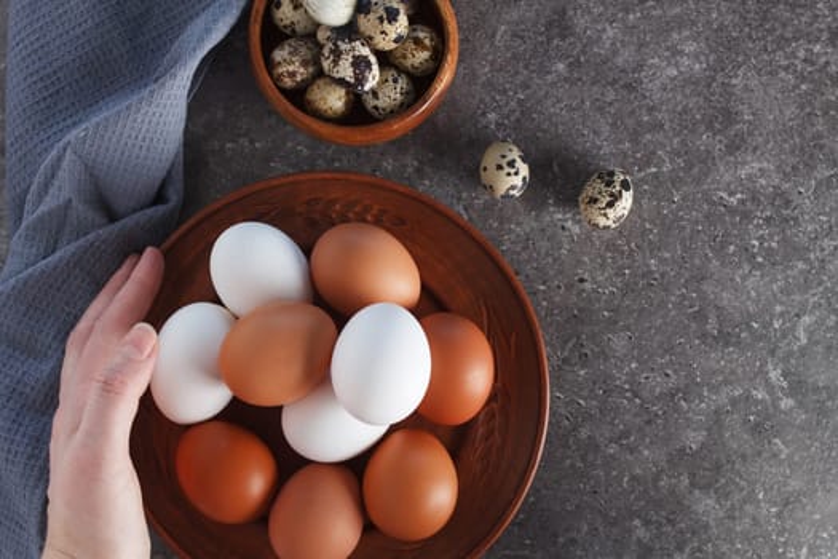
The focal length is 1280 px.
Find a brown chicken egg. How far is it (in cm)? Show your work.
Pixel: (278, 353)
Endpoints: (225, 382), (332, 321)
Apparent span = sqrt((332 - 225)^2 + (382 - 321)^2) = 123 px
Physical span: about 5.4 cm
Distance from the camera = focal length * physical span / apparent span = 1280 * 5.4 / 123 = 56.2 cm
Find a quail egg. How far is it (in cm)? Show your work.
Pixel: (505, 170)
Endpoints: (497, 142), (511, 197)
Apparent span = sqrt((511 - 497)^2 + (197 - 142)^2) = 57 px
Physical span: about 2.8 cm
Distance from the camera = focal length * physical span / apparent span = 1280 * 2.8 / 57 = 62.9 cm
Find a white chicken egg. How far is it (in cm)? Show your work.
Pixel: (192, 364)
Endpoints: (182, 424), (200, 304)
Apparent span = sqrt((200 - 182)^2 + (424 - 304)^2) = 121 px
Physical span: about 5.4 cm
Distance from the camera = focal length * physical span / apparent span = 1280 * 5.4 / 121 = 57.1 cm
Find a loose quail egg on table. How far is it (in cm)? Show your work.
Pixel: (607, 198)
Endpoints: (592, 225), (621, 170)
Apparent span = sqrt((621 - 592)^2 + (225 - 170)^2) = 62 px
Physical span: about 3.1 cm
Distance from the camera = focal length * physical span / apparent span = 1280 * 3.1 / 62 = 64.0 cm
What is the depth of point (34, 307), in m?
0.62
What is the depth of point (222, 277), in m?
0.58
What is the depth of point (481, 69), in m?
0.66
